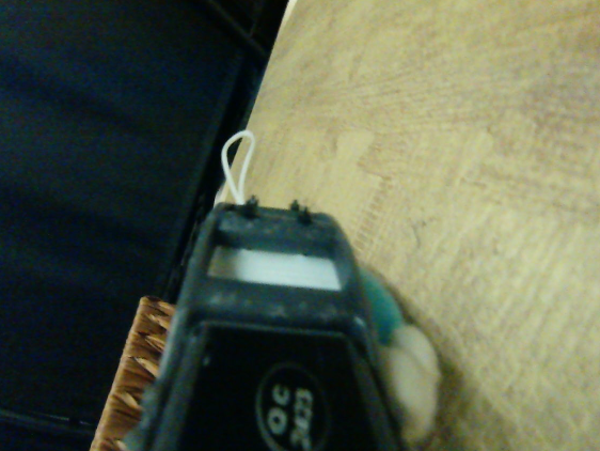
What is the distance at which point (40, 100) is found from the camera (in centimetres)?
54.8

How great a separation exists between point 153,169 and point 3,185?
0.879 feet

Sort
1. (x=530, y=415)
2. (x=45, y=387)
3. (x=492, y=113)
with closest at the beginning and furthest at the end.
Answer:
(x=530, y=415)
(x=492, y=113)
(x=45, y=387)

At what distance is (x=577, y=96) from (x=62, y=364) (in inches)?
33.05

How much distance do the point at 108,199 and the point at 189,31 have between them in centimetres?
40.2

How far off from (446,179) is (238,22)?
0.71 m

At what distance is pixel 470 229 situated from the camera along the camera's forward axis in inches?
4.17

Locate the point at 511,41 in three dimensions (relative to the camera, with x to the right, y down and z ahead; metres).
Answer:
(0.071, -0.062, 0.114)

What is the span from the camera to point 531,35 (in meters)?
0.11

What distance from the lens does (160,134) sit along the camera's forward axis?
0.66 meters

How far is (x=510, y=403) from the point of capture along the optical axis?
0.08 m

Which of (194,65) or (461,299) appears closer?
(461,299)

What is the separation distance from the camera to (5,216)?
1.818 feet

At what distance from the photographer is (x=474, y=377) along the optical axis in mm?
91

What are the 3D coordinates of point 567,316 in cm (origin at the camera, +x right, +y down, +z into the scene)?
(5.7, 1.9, 7.7)

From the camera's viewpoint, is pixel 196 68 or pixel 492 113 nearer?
pixel 492 113

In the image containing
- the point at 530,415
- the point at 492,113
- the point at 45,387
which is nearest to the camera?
the point at 530,415

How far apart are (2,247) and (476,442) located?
2.536 feet

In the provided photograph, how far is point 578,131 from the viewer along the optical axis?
87 mm

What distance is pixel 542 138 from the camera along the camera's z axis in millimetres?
95

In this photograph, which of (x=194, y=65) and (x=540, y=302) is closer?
(x=540, y=302)

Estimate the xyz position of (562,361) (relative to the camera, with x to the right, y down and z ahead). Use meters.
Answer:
(0.054, 0.028, 0.075)

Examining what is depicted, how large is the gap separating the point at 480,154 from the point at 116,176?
697 mm
